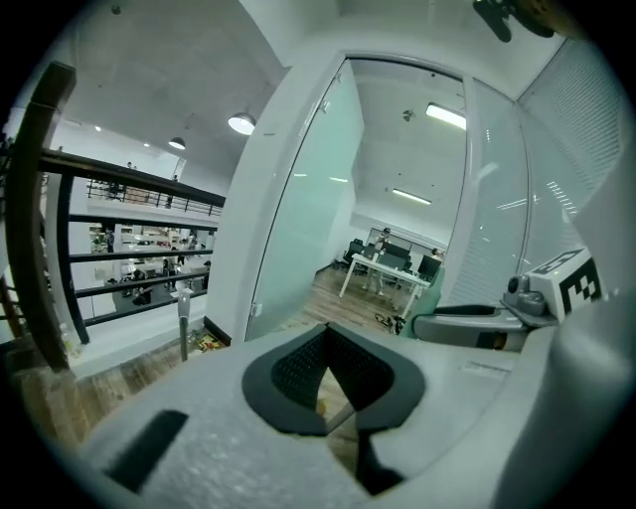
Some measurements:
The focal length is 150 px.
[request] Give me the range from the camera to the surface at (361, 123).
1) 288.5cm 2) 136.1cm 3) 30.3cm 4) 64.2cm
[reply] 2
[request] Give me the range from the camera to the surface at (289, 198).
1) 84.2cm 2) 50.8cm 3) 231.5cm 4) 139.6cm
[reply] 1
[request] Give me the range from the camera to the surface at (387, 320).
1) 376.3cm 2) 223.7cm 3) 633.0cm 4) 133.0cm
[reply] 2
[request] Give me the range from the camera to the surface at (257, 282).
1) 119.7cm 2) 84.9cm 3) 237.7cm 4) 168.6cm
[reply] 2
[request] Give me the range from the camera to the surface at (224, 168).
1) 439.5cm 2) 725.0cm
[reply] 1
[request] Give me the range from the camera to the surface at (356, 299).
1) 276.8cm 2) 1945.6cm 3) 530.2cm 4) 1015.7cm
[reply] 1
